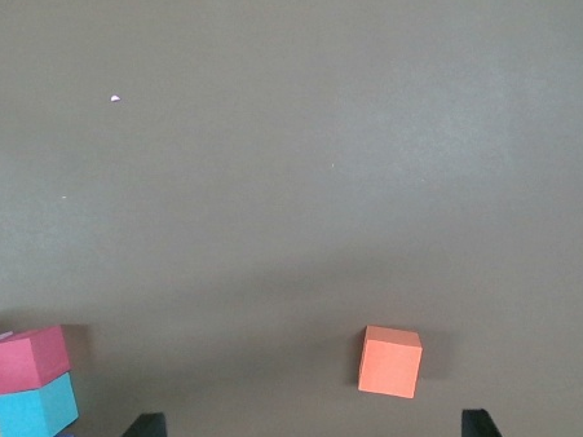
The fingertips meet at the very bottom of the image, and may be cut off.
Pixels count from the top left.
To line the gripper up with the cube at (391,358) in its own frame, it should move 6.0 centimeters to the right and 12.1 centimeters down.
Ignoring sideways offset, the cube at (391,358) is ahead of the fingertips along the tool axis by 37.4 centimeters.
